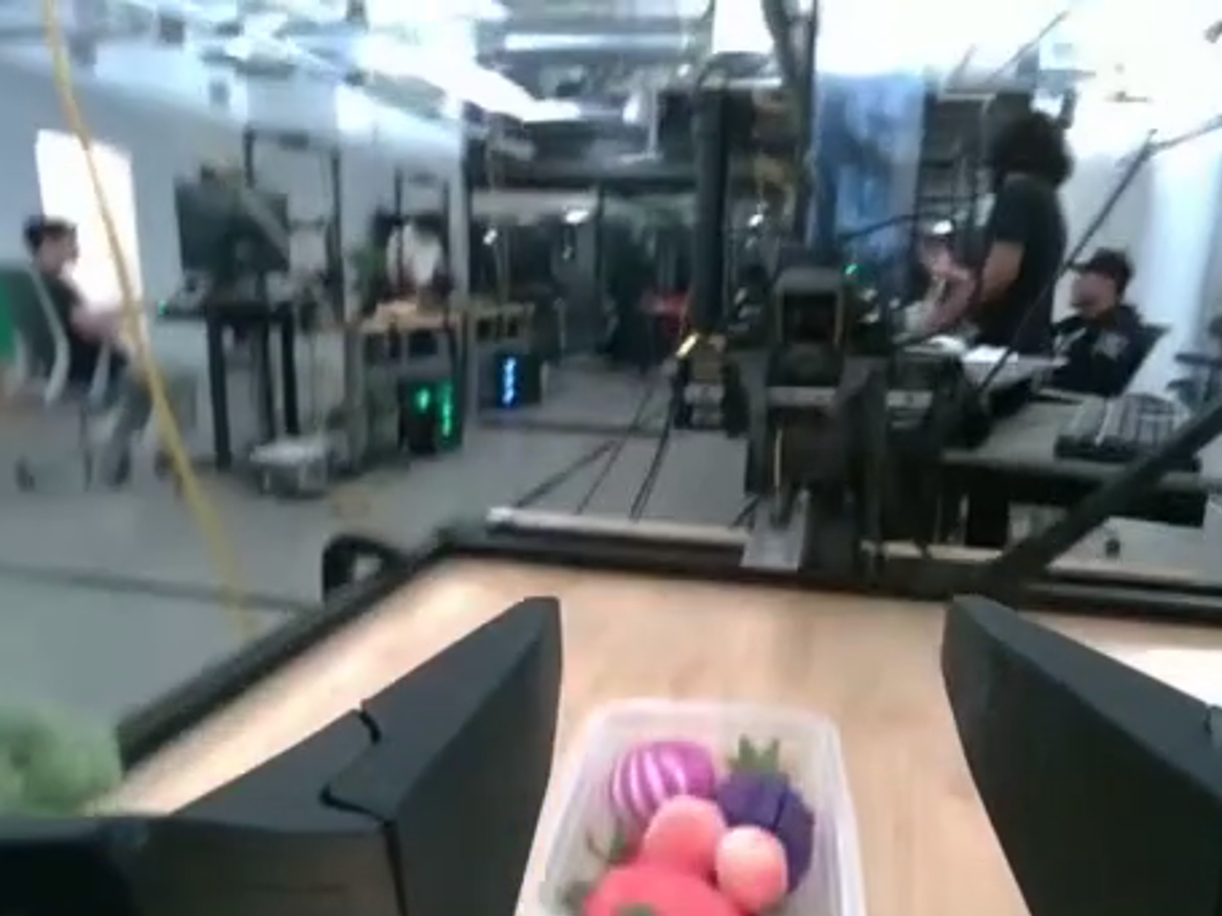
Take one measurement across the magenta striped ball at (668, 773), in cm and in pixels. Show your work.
Physical span ≈ 4.9 cm
Endpoints: (611, 800), (709, 755)
Apparent span = sqrt((709 - 611)^2 + (800 - 755)^2) = 108 px
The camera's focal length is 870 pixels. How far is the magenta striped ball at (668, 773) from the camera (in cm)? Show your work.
Depth = focal length * physical span / apparent span = 870 * 4.9 / 108 = 39.5 cm
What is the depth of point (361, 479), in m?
4.32
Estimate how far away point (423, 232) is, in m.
4.53
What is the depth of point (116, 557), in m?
3.20
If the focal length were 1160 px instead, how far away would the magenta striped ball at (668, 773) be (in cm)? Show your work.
Depth = focal length * physical span / apparent span = 1160 * 4.9 / 108 = 52.6 cm
